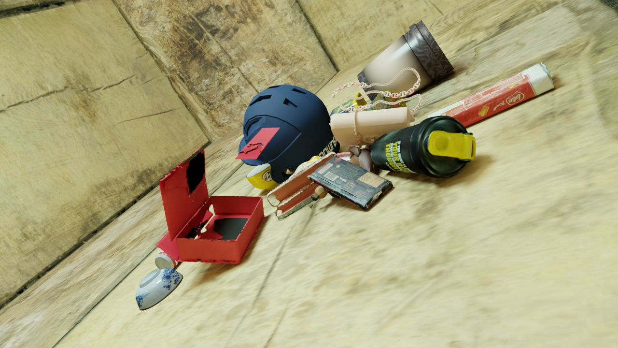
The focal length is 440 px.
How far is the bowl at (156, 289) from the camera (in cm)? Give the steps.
Edge pixels: (138, 307), (182, 274)
True size across the view ≈ 12.0 cm
Size in pixels = √((182 - 138)² + (307 - 274)²) = 55 px
Depth = focal length × true size / size in pixels = 440 × 12.0 / 55 = 96.0 cm
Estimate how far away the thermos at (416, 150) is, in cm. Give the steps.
Edge pixels: (370, 146), (475, 146)
True size across the view ≈ 17.6 cm
Size in pixels = 475 - 370 = 105 px
Depth = focal length × true size / size in pixels = 440 × 17.6 / 105 = 73.8 cm
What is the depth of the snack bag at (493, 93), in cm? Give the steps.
Edge pixels: (429, 117), (545, 66)
True size across the view ≈ 23.5 cm
Size in pixels = √((545 - 429)² + (117 - 66)²) = 127 px
Depth = focal length × true size / size in pixels = 440 × 23.5 / 127 = 81.4 cm
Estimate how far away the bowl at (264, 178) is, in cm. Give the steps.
Edge pixels: (258, 165), (269, 190)
True size across the view ≈ 7.6 cm
Size in pixels = √((269 - 258)² + (190 - 165)²) = 27 px
Depth = focal length × true size / size in pixels = 440 × 7.6 / 27 = 123.9 cm
